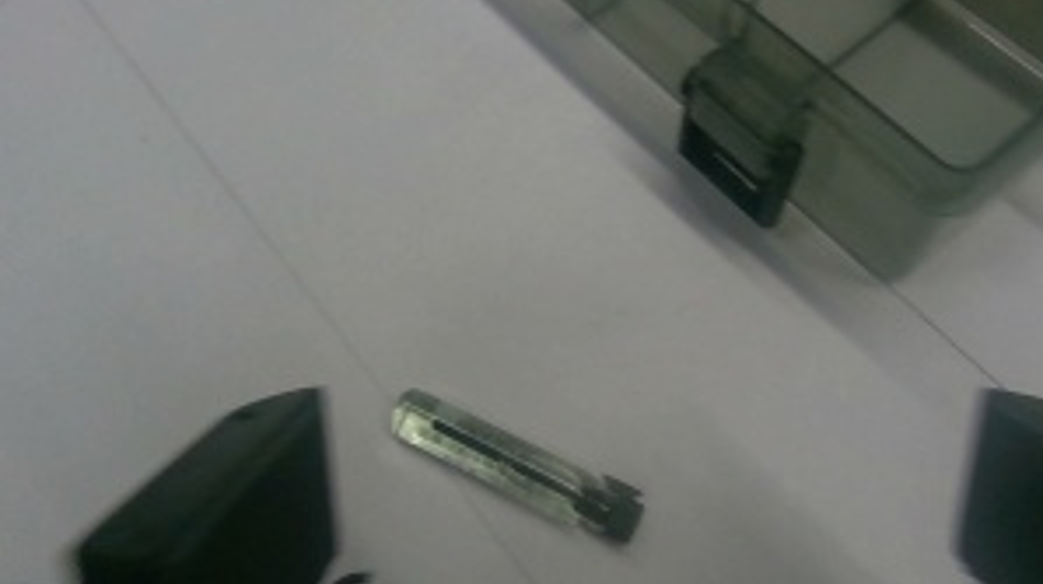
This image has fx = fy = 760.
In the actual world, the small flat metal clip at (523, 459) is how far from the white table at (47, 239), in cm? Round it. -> Straight line: 13 cm.
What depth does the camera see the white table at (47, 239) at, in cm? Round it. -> 18 cm, roughly.
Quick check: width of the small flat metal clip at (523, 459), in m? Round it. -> Best guess: 0.01 m.
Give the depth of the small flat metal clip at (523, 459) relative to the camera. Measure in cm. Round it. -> The small flat metal clip at (523, 459) sits about 15 cm away.
